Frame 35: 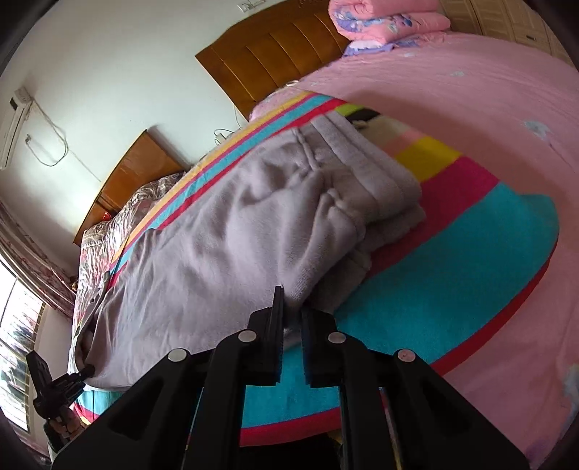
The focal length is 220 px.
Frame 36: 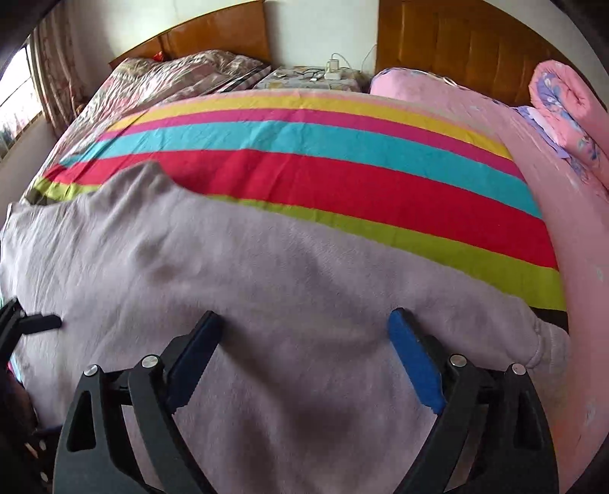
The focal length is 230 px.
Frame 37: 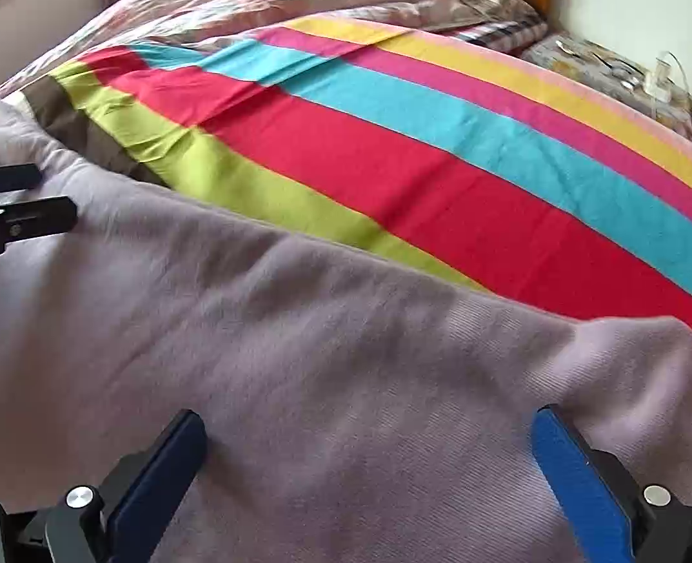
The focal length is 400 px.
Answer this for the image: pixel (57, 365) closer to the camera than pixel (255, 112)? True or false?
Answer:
true
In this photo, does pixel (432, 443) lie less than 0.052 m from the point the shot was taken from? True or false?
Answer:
false
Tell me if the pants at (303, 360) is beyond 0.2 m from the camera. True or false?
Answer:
false
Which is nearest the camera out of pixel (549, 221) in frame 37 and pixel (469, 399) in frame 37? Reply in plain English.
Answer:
Should be pixel (469, 399) in frame 37.
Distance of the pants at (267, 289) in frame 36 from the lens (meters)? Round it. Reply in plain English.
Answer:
Around 0.12 m.
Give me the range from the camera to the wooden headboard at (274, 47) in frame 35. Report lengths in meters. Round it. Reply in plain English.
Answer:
0.98 m.
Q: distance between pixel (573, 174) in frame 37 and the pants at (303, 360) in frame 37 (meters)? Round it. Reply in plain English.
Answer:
Straight line: 0.18 m.
